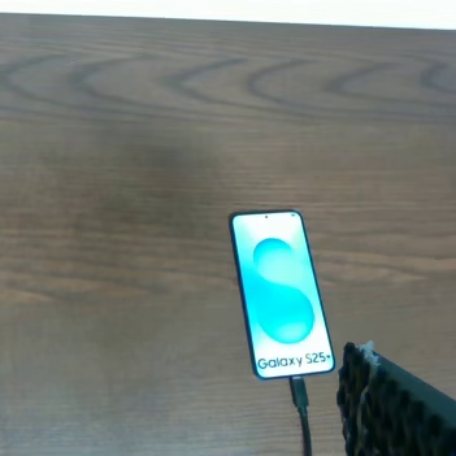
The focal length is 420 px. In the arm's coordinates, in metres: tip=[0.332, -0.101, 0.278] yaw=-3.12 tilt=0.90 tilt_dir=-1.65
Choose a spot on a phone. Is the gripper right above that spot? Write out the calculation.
Phone: at (282, 295)
Going straight down, the gripper lands at: (122, 404)
Offset right in the picture ≈ 0.143 m
Offset up in the picture ≈ 0.096 m
Picture right, in the arm's axes = (cos(yaw), sin(yaw)) = (cos(-3.12), sin(-3.12)) = (-1.000, -0.022)
Picture up, in the arm's axes = (-sin(yaw), cos(yaw)) = (0.022, -1.000)
Move = offset right * picture right + offset up * picture up = 0.143 * (-1.000, -0.022) + 0.096 * (0.022, -1.000) = (-0.141, -0.099) m
Target = tip + move = (0.332, -0.101) + (-0.141, -0.099) = (0.191, -0.200) m
Distance to move = sqrt((-0.141)^2 + (-0.099)^2) = 0.172 m
Lined up (within 0.02 m)? 0.172 >= 0.02, so no
